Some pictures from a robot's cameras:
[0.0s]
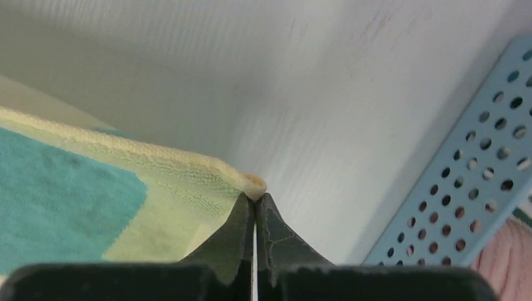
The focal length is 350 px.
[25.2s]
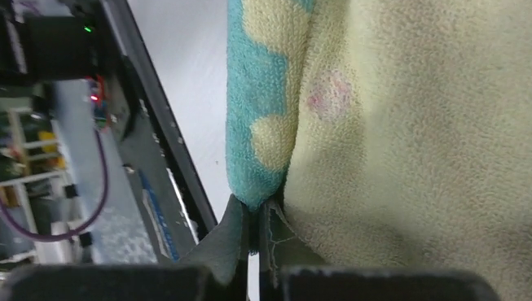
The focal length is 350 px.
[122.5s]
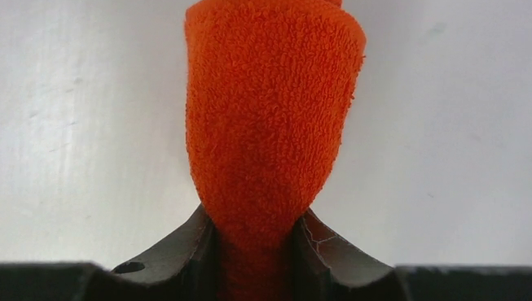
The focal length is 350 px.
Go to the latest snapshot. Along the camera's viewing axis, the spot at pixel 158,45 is 18 cm out.
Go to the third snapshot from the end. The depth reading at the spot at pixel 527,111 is 21 cm.
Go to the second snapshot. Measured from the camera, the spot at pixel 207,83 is 22 cm away.
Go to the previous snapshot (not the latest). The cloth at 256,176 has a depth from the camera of 12 cm.
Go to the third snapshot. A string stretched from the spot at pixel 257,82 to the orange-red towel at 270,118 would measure 1 cm.
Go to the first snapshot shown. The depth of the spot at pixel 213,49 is 22 cm.
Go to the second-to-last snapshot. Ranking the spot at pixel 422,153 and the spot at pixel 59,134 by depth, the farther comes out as the spot at pixel 59,134.
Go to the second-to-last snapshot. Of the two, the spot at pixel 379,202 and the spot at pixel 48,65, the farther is the spot at pixel 48,65.
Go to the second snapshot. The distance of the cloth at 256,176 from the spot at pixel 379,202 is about 4 cm.
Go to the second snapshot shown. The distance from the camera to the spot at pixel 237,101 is 12 cm.
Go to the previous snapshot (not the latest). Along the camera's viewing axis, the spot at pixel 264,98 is 12 cm out.
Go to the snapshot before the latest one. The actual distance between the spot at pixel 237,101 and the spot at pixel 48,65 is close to 29 cm.
